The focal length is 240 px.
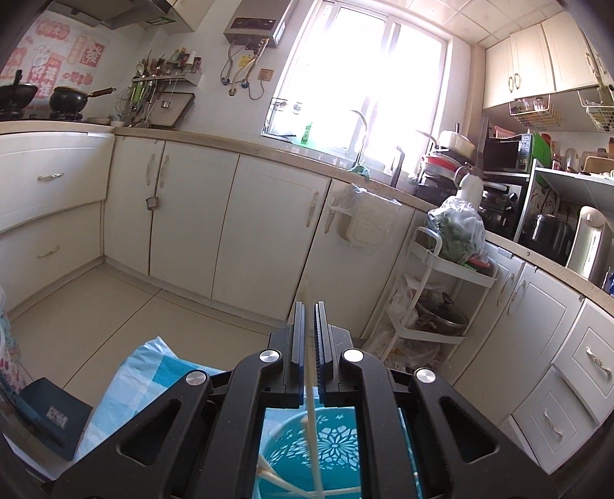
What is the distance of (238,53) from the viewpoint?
1.093 metres

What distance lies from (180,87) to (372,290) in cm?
170.3

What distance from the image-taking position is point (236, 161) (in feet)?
2.766

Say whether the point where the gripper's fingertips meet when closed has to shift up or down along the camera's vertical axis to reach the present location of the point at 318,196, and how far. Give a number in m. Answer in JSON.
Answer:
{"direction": "up", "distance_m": 0.234}

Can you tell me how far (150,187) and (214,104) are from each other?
740 mm

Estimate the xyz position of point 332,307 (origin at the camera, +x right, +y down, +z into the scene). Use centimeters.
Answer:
(11.8, 25.4, 101.5)

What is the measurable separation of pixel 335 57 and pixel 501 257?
1522 millimetres

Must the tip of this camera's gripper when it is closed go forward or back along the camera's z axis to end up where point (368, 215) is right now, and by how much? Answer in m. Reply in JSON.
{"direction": "forward", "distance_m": 0.629}

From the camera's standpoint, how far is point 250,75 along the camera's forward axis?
1162 mm

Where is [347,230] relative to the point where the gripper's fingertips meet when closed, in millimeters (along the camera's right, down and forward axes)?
(146, -99, 675)

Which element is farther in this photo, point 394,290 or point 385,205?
point 394,290

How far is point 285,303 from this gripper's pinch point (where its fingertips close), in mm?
916

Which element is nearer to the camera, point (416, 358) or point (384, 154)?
point (416, 358)

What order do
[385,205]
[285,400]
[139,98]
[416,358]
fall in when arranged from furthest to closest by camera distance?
[139,98] → [416,358] → [385,205] → [285,400]

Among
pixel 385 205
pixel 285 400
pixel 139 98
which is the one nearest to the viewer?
pixel 285 400

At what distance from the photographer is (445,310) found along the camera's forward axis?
81.6cm

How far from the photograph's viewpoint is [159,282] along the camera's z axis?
1.024 meters

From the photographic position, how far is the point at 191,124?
1.238 meters

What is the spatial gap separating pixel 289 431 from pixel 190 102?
5.519ft

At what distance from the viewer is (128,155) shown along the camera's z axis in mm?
811

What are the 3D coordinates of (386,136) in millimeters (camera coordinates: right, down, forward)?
(519, -721, 1321)

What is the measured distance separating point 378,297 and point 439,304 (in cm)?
27.8

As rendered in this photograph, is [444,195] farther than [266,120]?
No

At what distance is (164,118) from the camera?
1112 millimetres

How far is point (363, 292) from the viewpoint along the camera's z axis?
0.989 m

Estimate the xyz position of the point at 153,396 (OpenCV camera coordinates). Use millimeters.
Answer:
(-197, 191, 215)

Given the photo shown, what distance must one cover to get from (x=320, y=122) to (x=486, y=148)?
100.7cm
